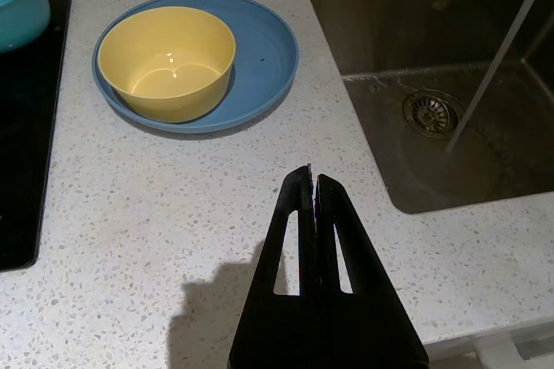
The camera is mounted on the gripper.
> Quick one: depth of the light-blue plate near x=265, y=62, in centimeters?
38.1cm or so.
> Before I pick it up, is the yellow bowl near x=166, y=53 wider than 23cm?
No.
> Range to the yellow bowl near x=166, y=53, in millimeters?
It's roughly 374mm from the lens.
